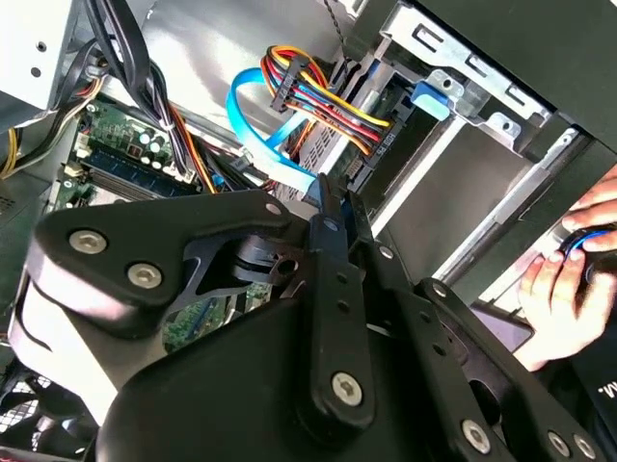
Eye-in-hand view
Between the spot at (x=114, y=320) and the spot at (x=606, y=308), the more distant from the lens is the spot at (x=606, y=308).
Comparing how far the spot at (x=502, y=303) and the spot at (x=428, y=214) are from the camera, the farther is the spot at (x=502, y=303).
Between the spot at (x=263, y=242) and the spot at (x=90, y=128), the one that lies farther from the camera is the spot at (x=90, y=128).
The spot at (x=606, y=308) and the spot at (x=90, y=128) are 50.1 cm apart.
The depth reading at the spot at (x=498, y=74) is 14.7 cm.
